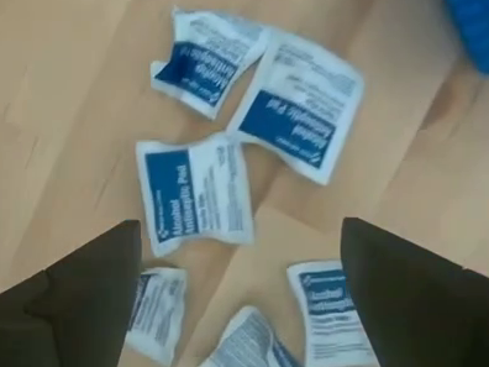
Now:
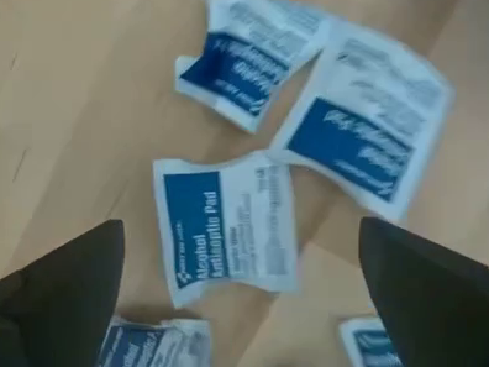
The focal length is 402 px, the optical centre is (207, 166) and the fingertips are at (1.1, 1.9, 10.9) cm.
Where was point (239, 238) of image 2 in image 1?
[206, 202]
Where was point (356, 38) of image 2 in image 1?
[287, 44]
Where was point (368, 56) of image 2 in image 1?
[297, 56]
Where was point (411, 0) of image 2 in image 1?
[333, 10]
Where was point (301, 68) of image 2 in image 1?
[249, 67]
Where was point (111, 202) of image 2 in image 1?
[106, 175]
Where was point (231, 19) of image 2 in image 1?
[192, 31]
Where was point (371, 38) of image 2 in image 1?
[298, 43]
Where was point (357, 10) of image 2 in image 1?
[292, 18]
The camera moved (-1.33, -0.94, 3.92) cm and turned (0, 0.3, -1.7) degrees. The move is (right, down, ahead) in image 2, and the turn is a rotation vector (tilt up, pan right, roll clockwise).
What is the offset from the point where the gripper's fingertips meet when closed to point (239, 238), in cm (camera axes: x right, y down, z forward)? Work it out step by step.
In image 1: (206, 202)
Lens distortion: small
Without the rotation = (206, 202) rotated by (0, -0.3, 1.7) degrees = (203, 202)
Parallax in x = 203 − 239 = -36 px
Pixels from centre = 203 − 207 = -4 px
Depth = (focal length × move right − pixels from centre × move ahead) / parallax = (402 × (-1.33) − (-4) × 3.92) / (-36) = (-534.66 − (-15.68)) / (-36) = -518.98 / (-36) = 14.4 cm
Right of the camera = (x − centre x) × depth / focal length = (239 − 207) × 14.4 / 402 = 1.1 cm
Down from the camera = (y − centre y) × depth / focal length = (238 − 166) × 14.4 / 402 = 2.6 cm
From the fingertips = (right, down, depth) − fingertips = (1.1, 2.6, 14.4) − (1.1, 1.9, 10.9) = (0.0, 0.7, 3.5) cm
Between the fingers? no
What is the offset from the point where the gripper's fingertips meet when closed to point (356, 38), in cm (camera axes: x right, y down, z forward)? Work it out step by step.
In image 1: (287, 44)
Lens distortion: small
Without the rotation = (287, 44) rotated by (0, -0.3, 1.7) degrees = (288, 47)
Parallax in x = 288 − 356 = -68 px
Pixels from centre = 288 − 207 = 81 px
Depth = (focal length × move right − pixels from centre × move ahead) / parallax = (402 × (-1.33) − 81 × 3.92) / (-68) = (-534.66 − 317.52) / (-68) = -852.18 / (-68) = 12.5 cm
Right of the camera = (x − centre x) × depth / focal length = (356 − 207) × 12.5 / 402 = 4.6 cm
Down from the camera = (y − centre y) × depth / focal length = (38 − 166) × 12.5 / 402 = -4.0 cm
From the fingertips = (right, down, depth) − fingertips = (4.6, -4.0, 12.5) − (1.1, 1.9, 10.9) = (3.5, -5.9, 1.6) cm
Between the fingers? no
